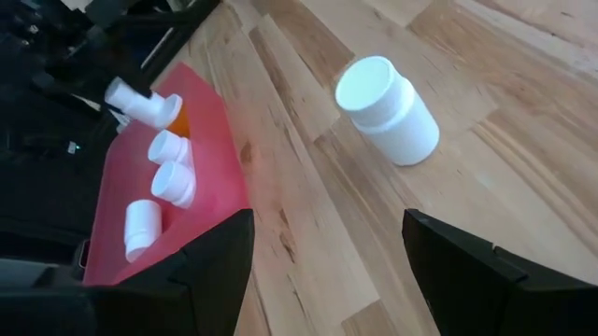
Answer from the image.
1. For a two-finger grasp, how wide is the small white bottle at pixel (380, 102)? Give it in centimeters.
4 cm
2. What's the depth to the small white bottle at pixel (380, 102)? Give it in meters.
0.16 m
